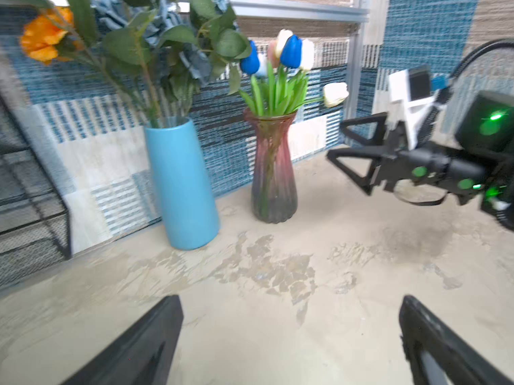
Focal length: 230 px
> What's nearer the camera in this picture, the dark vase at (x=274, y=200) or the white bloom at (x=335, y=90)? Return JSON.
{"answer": "white bloom"}
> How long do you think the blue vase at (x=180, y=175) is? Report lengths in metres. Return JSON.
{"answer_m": 0.208}
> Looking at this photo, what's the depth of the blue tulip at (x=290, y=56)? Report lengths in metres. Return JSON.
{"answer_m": 0.350}
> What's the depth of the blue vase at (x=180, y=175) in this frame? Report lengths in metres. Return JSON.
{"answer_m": 0.358}
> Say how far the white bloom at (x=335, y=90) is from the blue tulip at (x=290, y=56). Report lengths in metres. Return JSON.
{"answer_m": 0.090}
